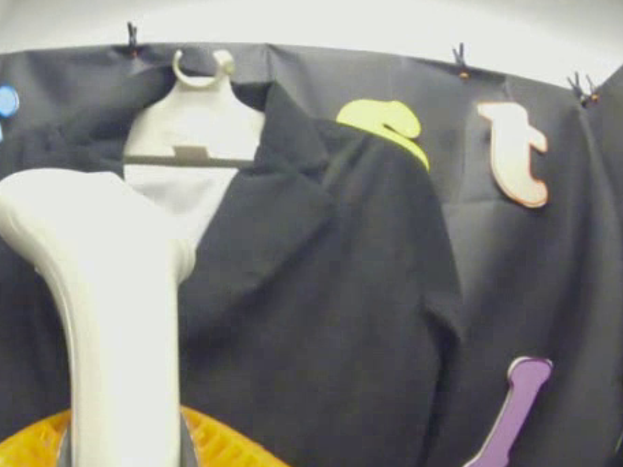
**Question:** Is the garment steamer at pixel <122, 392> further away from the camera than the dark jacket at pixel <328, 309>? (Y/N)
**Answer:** N

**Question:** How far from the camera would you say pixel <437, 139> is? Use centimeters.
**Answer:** 93.8

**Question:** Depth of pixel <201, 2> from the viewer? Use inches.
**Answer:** 52.4

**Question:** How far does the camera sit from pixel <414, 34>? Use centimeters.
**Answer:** 111.3

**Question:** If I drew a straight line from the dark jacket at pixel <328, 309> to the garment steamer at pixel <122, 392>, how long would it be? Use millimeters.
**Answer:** 195

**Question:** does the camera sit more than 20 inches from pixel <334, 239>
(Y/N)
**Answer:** N

